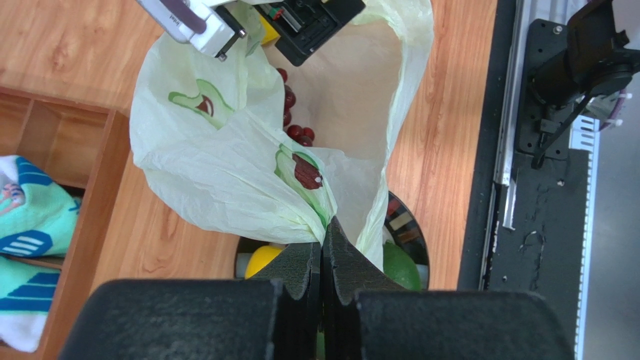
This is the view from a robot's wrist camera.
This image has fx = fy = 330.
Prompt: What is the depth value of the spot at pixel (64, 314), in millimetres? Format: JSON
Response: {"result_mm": 333}

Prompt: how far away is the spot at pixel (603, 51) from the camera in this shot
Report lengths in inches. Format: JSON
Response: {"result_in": 12.4}

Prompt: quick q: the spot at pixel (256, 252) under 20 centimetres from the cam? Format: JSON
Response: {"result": false}

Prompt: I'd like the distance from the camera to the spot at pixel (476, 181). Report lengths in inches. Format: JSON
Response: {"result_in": 17.1}

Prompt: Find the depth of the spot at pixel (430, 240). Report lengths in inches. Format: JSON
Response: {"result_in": 16.1}

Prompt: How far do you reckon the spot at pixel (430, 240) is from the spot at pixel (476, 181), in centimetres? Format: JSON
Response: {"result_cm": 10.6}

